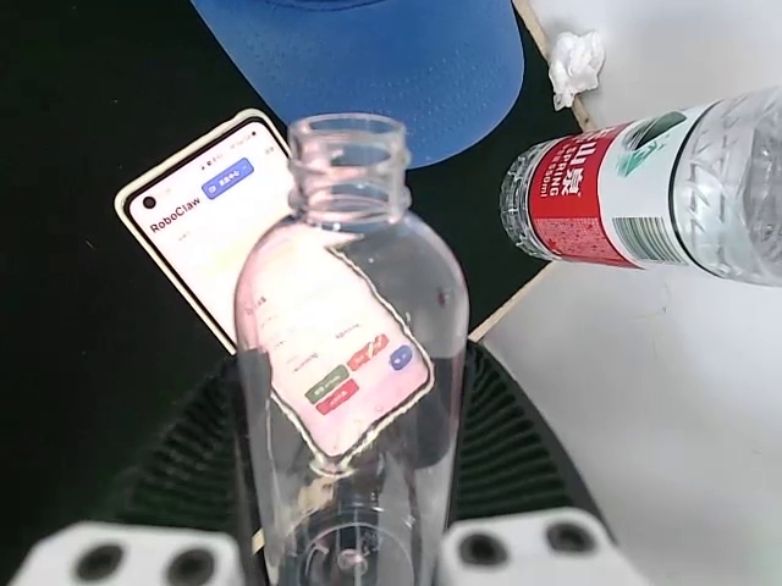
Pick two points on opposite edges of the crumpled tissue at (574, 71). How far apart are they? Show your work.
Real span: about 2.6 cm
Edge pixels: (549, 71), (600, 71)
Apparent span = 600 - 549 = 51 px
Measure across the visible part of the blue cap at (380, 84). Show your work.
Real span: about 12.6 cm
Edge pixels: (249, 84), (522, 84)
Apparent span = 522 - 249 = 273 px
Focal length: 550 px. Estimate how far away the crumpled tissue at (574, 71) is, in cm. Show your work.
Depth = focal length * real span / apparent span = 550 * 2.6 / 51 = 28.0 cm
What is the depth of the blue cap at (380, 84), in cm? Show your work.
Depth = focal length * real span / apparent span = 550 * 12.6 / 273 = 25.4 cm
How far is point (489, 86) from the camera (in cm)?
25.7
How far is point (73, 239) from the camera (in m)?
0.229
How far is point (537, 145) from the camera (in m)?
0.285
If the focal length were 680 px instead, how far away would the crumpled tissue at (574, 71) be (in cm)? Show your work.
Depth = focal length * real span / apparent span = 680 * 2.6 / 51 = 34.7 cm
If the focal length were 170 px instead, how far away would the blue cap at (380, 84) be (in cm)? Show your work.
Depth = focal length * real span / apparent span = 170 * 12.6 / 273 = 7.8 cm
